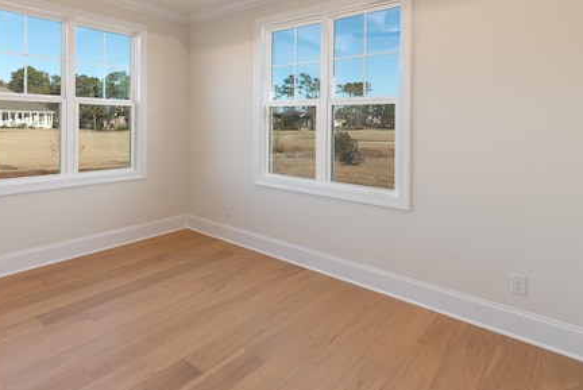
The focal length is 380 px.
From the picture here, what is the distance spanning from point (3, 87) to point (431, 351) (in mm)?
3926

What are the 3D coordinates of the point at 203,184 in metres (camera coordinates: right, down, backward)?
(-1.13, -0.14, -4.63)

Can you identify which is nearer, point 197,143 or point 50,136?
point 50,136

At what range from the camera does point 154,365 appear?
2.18 meters

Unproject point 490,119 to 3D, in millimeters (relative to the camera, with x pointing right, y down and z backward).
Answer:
(1331, -529, -2720)

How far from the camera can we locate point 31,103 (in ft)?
10.5

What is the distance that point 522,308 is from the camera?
2755 millimetres

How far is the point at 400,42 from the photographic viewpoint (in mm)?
3061

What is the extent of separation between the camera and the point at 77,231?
12.0 ft

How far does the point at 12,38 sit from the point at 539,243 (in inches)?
174

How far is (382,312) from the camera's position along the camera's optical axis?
3002mm

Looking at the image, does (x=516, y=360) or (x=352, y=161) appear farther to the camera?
(x=352, y=161)

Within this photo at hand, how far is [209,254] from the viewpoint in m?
3.94

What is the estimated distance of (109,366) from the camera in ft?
6.99

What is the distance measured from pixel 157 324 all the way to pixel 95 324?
0.42m

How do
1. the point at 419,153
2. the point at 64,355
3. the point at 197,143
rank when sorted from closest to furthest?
the point at 64,355 → the point at 419,153 → the point at 197,143

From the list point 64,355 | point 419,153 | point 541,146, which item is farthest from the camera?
point 419,153

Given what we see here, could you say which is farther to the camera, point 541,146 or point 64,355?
point 541,146

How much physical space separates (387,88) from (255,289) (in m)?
2.01

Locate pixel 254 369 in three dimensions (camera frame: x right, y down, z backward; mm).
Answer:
(-228, 979, -2236)

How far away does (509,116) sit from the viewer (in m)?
2.65

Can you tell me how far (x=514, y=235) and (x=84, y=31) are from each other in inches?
163

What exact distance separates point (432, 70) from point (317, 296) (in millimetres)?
1965
